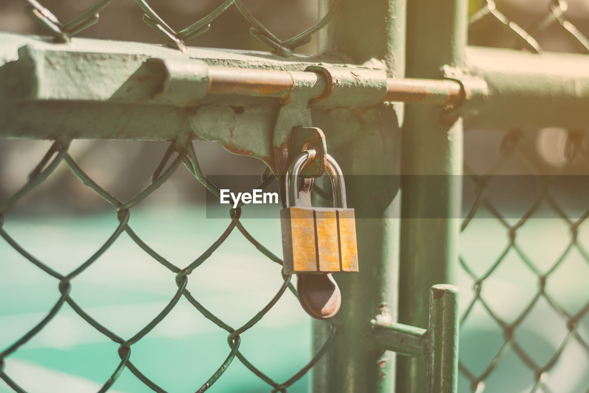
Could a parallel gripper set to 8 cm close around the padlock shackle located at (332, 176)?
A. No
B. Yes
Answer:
B
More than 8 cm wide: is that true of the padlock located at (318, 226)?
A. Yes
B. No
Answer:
B
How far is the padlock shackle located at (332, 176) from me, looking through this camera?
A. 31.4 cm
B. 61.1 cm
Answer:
B
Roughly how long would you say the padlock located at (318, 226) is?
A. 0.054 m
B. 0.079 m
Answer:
B
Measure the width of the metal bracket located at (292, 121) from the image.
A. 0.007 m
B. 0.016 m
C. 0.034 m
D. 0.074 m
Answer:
C
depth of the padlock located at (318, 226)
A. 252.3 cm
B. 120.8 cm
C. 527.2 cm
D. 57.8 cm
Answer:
D
